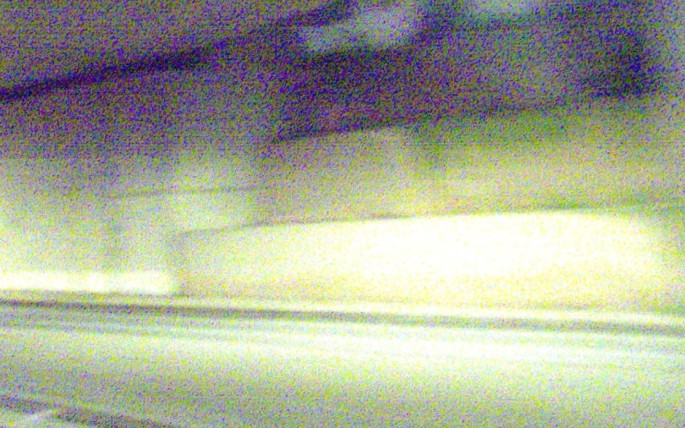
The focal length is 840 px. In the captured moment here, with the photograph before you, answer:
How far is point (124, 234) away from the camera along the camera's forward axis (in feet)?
59.5

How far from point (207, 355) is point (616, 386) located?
3.81 m

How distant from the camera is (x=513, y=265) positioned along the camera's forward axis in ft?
47.0

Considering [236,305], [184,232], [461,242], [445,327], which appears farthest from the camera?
[184,232]

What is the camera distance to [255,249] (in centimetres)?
1657

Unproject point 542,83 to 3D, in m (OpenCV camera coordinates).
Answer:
(3.47, -2.29, 16.58)

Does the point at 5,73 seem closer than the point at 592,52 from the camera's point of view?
No

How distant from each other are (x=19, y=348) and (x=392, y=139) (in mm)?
9062

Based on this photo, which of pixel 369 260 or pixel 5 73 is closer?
pixel 369 260

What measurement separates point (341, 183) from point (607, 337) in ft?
22.6

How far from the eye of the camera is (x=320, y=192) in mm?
17279

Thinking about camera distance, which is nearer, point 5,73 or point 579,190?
point 579,190

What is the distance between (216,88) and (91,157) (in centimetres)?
332

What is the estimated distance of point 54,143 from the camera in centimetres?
1903

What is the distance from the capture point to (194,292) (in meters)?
17.2

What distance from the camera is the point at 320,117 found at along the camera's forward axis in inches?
736

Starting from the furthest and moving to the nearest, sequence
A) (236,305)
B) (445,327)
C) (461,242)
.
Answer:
1. (236,305)
2. (461,242)
3. (445,327)

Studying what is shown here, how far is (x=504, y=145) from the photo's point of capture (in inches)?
615

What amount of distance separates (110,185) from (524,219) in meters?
8.90

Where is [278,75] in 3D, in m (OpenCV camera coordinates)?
(-1.39, -2.89, 18.35)

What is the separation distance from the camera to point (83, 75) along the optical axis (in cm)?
1897

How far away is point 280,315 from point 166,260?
3958 millimetres

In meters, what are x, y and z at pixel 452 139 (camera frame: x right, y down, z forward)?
(1.89, -1.30, 16.05)
